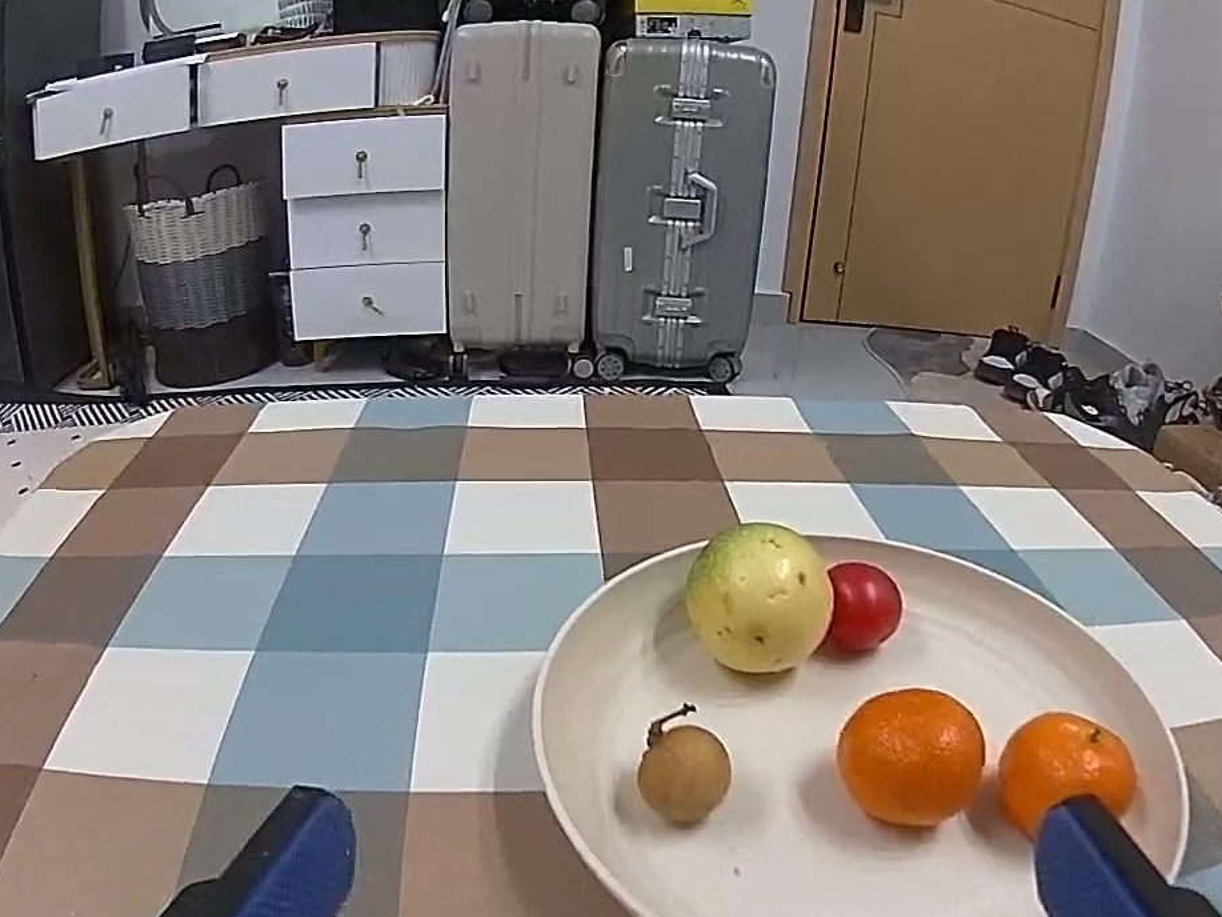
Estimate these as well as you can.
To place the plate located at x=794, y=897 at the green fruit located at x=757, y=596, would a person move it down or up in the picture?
up
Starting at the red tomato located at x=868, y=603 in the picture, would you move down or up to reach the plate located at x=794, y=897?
down
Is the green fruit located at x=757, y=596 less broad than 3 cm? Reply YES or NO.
NO
